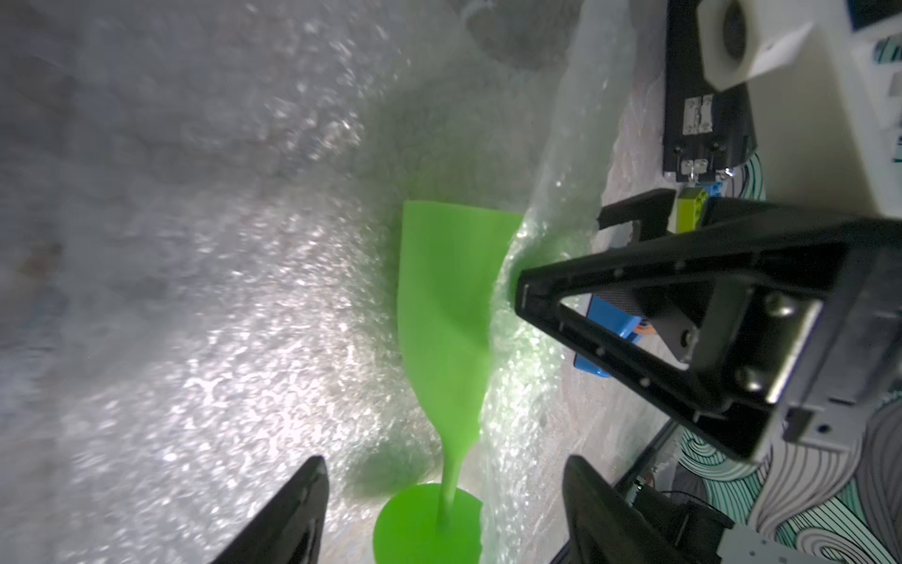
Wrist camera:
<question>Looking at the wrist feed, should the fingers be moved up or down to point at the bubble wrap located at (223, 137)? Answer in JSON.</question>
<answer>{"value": "up"}</answer>
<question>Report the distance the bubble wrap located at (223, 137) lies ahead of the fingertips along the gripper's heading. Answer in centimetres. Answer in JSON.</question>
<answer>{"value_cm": 5.9}</answer>
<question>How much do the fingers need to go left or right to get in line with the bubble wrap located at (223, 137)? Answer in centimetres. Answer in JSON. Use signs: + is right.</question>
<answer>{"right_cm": -7.9}</answer>
